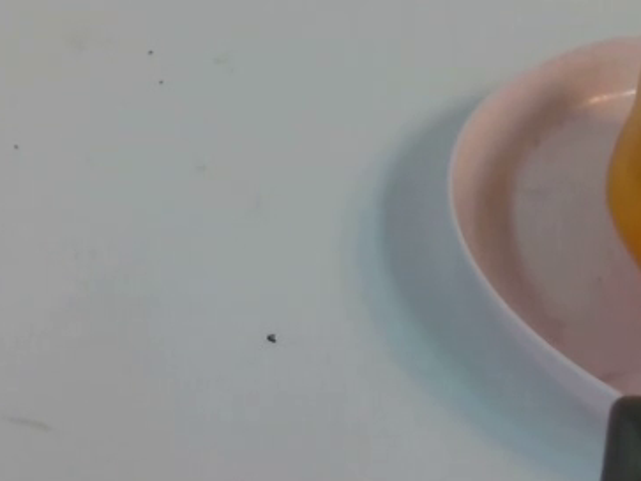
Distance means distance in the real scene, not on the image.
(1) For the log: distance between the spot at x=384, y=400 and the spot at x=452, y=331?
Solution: 3.2 cm
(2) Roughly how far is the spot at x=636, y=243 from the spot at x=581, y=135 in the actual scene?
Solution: 9.4 cm
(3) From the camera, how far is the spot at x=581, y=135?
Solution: 36.6 cm
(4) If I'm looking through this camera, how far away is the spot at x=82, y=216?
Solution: 33.2 cm
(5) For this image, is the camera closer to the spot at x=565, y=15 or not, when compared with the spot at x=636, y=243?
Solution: no
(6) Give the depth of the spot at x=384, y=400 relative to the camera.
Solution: 28.1 cm
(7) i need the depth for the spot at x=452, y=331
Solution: 30.0 cm
